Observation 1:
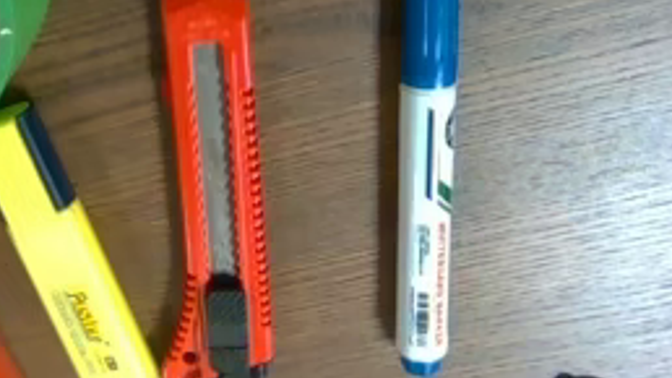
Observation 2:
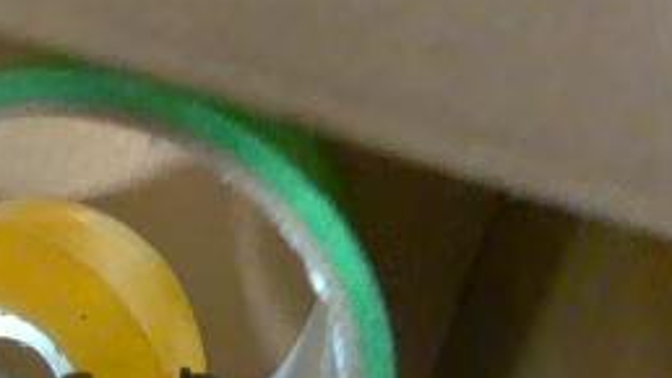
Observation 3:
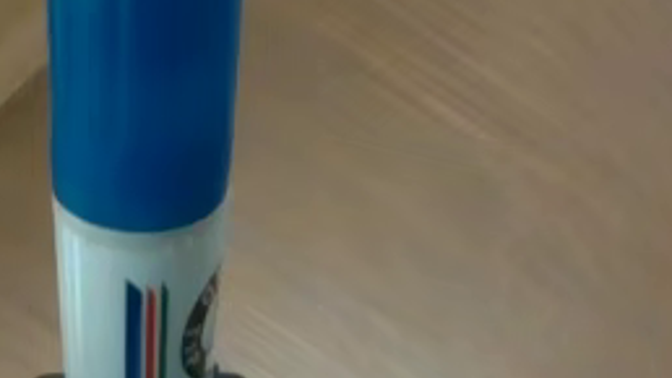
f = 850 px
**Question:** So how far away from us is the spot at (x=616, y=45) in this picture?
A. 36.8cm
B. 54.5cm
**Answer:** A

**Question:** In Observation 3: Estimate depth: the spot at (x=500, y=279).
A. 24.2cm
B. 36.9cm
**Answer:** B

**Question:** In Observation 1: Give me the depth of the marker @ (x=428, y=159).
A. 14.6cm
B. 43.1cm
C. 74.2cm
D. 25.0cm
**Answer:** D

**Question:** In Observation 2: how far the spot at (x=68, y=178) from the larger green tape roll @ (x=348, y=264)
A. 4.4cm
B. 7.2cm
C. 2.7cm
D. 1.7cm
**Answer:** B

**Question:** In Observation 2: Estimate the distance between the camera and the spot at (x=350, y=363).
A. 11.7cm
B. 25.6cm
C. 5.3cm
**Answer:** A

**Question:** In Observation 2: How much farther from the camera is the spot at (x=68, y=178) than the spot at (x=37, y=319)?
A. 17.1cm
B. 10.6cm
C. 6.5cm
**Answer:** C

